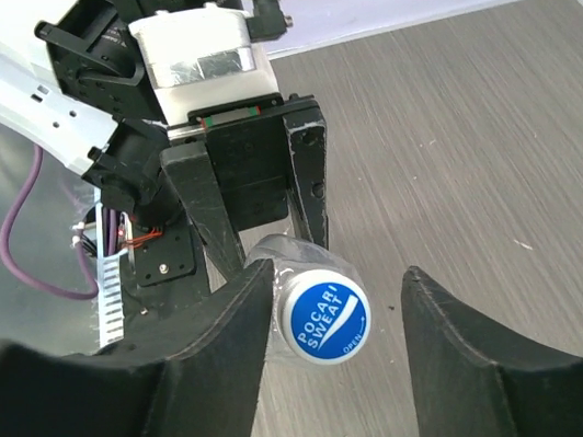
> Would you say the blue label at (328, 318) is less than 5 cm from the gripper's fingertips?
yes
